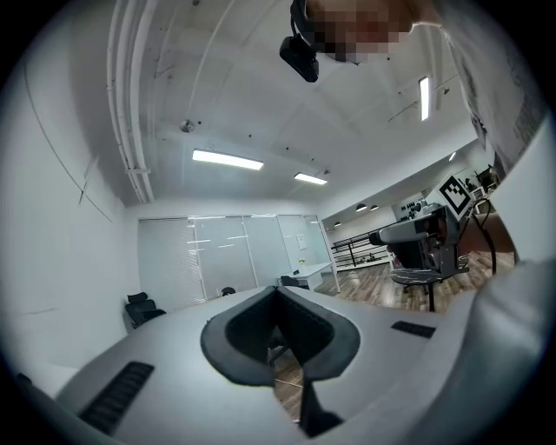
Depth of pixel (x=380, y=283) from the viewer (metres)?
Approximately 2.301 metres.

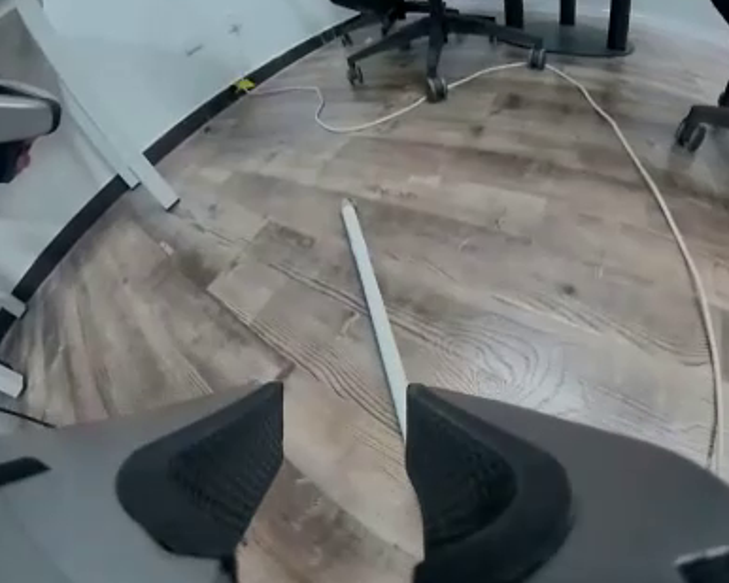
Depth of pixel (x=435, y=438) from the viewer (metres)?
Approximately 0.086 metres.

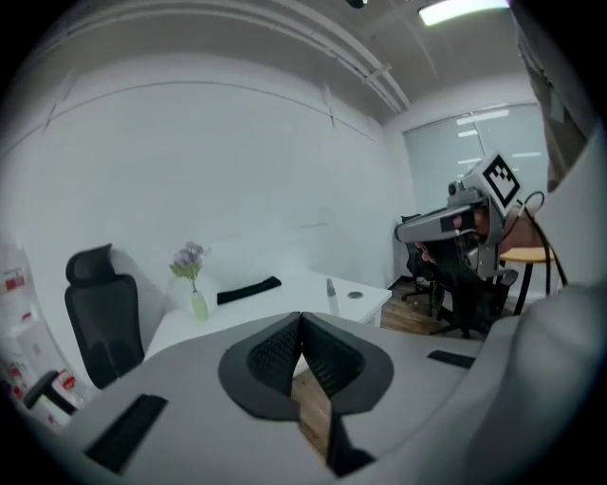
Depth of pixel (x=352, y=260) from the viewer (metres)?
Approximately 1.266 metres.

